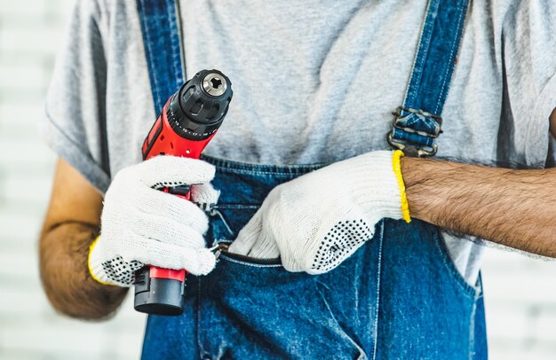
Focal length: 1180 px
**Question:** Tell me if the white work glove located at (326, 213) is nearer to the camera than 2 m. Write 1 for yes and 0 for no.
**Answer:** 1

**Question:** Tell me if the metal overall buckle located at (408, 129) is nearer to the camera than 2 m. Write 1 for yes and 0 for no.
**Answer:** 1

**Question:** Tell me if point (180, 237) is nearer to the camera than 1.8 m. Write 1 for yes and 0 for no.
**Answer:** 1

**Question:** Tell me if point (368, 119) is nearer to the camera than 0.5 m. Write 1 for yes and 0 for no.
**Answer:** 0

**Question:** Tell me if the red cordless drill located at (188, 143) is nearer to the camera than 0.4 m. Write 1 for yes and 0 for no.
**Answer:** 0

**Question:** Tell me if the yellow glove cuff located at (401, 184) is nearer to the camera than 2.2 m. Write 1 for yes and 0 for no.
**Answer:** 1

